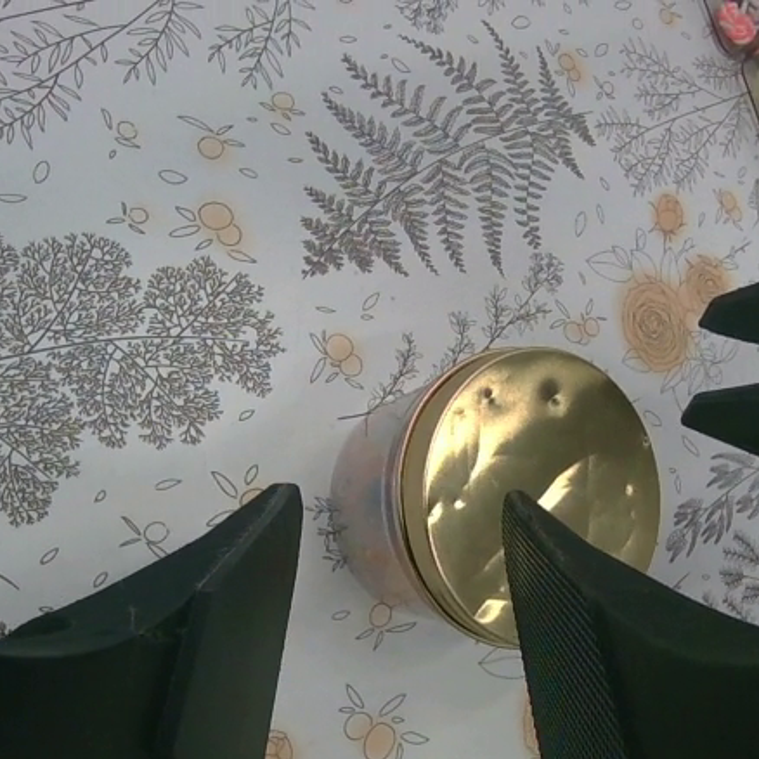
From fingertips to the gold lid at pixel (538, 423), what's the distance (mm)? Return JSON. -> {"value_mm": 58}
